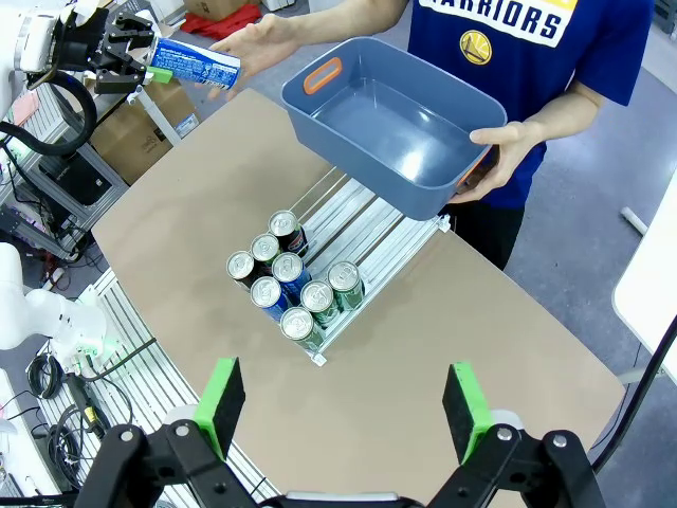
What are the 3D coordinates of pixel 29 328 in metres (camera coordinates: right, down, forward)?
(-0.685, 0.142, 0.647)

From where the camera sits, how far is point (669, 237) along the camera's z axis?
0.687m

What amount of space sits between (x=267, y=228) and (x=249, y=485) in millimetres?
566

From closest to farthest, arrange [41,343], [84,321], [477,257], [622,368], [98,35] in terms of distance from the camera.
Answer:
1. [98,35]
2. [477,257]
3. [84,321]
4. [622,368]
5. [41,343]

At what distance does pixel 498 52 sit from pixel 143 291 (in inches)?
33.68

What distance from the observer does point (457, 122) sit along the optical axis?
0.546m

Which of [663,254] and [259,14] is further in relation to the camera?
[259,14]

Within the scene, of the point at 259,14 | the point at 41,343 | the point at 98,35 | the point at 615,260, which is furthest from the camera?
the point at 259,14

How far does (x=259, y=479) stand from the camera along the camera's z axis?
730mm

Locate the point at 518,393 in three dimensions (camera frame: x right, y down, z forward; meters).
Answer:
(0.333, 0.236, 0.626)

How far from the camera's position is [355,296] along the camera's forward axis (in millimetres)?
644

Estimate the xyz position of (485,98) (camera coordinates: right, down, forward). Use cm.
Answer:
(20.5, -22.9, 47.4)

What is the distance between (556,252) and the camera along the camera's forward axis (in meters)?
1.596

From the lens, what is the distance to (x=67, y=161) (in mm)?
1889

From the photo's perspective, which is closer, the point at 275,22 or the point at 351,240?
the point at 275,22

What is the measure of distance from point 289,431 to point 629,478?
163.0 cm

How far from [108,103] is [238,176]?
1.594 m

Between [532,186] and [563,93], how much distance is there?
4.366 feet

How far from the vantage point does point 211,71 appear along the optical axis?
0.470 meters

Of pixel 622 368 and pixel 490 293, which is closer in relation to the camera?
pixel 490 293

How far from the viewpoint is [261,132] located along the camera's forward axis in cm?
91.5

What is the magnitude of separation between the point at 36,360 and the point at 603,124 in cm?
291.3

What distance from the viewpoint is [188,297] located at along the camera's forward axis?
30.72 inches
